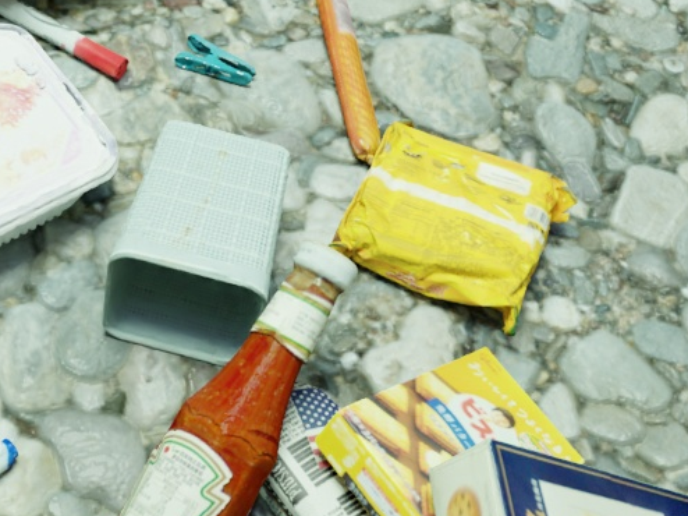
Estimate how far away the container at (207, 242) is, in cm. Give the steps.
Edges: (225, 132), (169, 352)
True size ≈ 13.4 cm
Size in the image = sqrt((225 - 169)^2 + (352 - 132)^2) = 227 px
Focal length ≈ 1280 px
Depth = focal length * true size / size in the image = 1280 * 13.4 / 227 = 75.6 cm
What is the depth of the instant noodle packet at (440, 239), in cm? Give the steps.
Edges: (363, 179), (538, 263)
True size ≈ 12.1 cm
Size in the image = sqrt((538 - 363)^2 + (263 - 179)^2) = 194 px
Depth = focal length * true size / size in the image = 1280 * 12.1 / 194 = 79.8 cm
